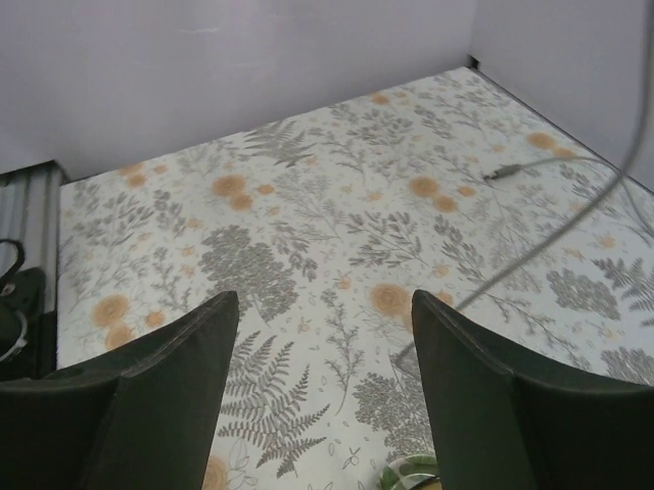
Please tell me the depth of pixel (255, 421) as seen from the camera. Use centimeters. Around 35.2 cm.
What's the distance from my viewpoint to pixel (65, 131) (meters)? Around 0.580 m.
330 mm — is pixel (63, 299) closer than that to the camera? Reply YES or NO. NO.
